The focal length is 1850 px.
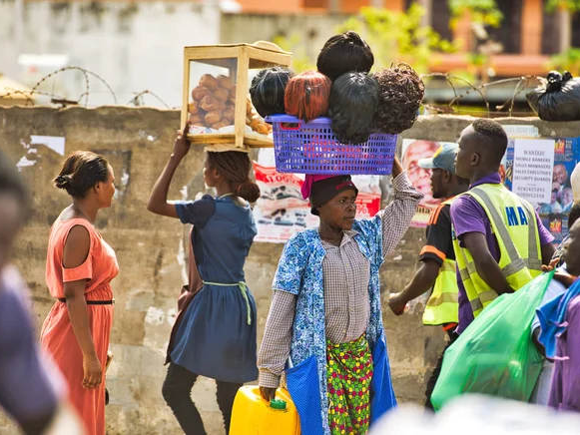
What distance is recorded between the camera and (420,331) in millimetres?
13244

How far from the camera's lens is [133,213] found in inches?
534

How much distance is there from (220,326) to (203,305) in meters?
0.16

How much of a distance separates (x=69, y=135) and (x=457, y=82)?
33.9 meters

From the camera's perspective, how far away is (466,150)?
9.93 meters

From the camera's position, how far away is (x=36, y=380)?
438 centimetres

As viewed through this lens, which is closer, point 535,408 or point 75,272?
point 535,408

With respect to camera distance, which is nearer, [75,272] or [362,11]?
[75,272]

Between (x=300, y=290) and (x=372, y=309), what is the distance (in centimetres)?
50

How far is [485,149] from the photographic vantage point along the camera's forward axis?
388 inches

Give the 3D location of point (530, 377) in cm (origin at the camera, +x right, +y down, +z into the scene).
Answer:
(99, 66, 764)

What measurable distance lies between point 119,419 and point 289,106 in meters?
5.29

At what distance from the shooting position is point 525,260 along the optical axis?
9.69 meters

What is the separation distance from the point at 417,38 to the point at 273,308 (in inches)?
1589

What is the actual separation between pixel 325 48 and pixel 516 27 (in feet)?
166

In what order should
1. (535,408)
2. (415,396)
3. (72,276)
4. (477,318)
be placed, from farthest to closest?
(415,396) > (72,276) > (477,318) > (535,408)

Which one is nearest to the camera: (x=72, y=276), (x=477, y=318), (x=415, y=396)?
(x=477, y=318)

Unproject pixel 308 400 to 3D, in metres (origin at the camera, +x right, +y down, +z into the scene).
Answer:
(0.09, 0.89, 8.94)

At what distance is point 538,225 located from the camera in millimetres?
9979

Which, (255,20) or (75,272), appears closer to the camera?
(75,272)

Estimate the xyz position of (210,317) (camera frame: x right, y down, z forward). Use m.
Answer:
(-0.48, 0.60, 11.08)

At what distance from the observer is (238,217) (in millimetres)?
11156

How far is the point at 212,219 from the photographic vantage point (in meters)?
11.1
